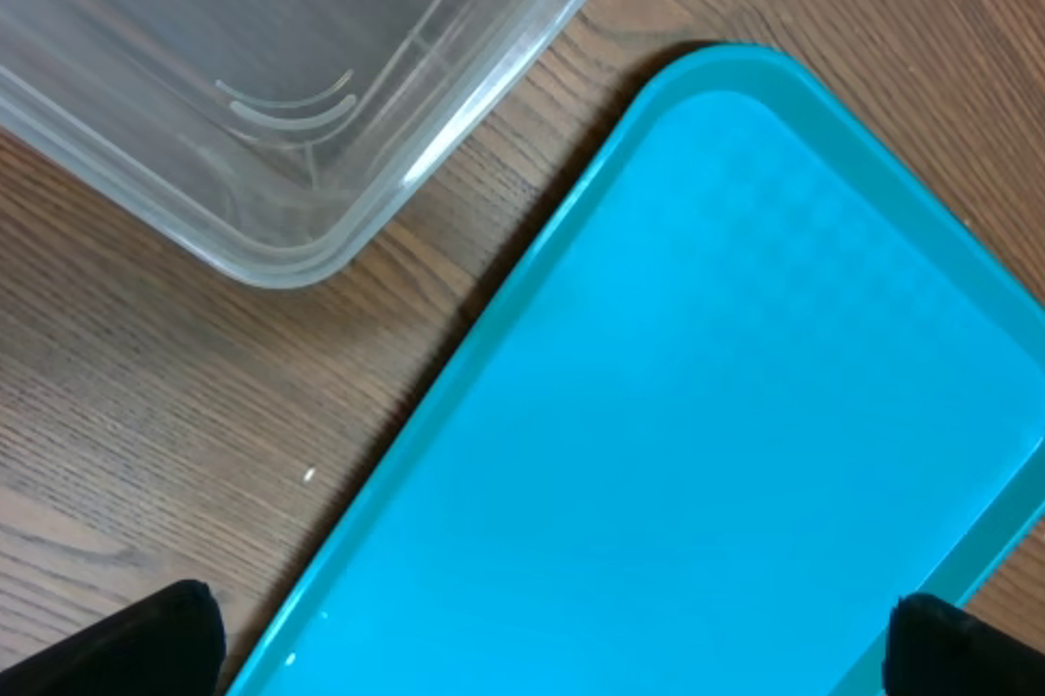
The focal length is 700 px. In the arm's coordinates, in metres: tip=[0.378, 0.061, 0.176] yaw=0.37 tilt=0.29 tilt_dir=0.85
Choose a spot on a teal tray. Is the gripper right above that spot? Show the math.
Teal tray: pixel (753, 427)
Where the gripper would land: (427, 310)
Error right in the picture ≈ 0.142 m
Error up in the picture ≈ -0.059 m
Picture right, in the arm's axes = (cos(yaw), sin(yaw)) = (cos(0.37), sin(0.37)) = (0.932, 0.362)
Picture up, in the arm's axes = (-sin(yaw), cos(yaw)) = (-0.362, 0.932)
Move = error right * picture right + error up * picture up = 0.142 * (0.932, 0.362) + (-0.059) * (-0.362, 0.932) = (0.154, -0.004) m
Goal = tip + move = (0.378, 0.061) + (0.154, -0.004) = (0.532, 0.057) m
Distance to move = sqrt(0.154^2 + (-0.004)^2) = 0.154 m
Lined up (within 0.02 m)? 0.154 >= 0.02, so no
